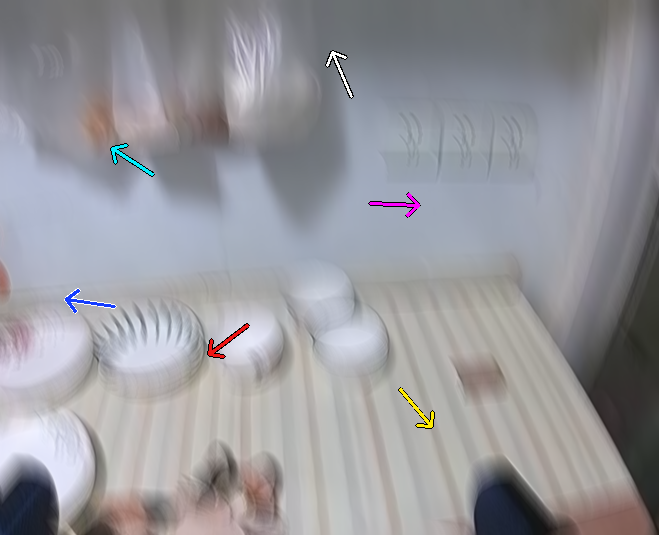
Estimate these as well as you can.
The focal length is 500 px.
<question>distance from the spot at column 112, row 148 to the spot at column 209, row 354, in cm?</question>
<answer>35.8</answer>
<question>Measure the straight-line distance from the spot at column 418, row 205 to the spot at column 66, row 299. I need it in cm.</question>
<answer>64.1</answer>
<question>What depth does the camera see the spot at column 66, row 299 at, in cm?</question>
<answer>81.9</answer>
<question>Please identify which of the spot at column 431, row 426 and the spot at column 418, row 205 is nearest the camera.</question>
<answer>spot at column 431, row 426</answer>
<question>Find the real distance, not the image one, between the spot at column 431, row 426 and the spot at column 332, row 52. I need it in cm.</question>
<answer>53.7</answer>
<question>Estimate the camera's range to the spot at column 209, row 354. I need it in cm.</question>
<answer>77.4</answer>
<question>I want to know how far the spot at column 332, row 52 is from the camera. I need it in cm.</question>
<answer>67.0</answer>
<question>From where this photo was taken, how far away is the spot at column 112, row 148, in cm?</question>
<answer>69.2</answer>
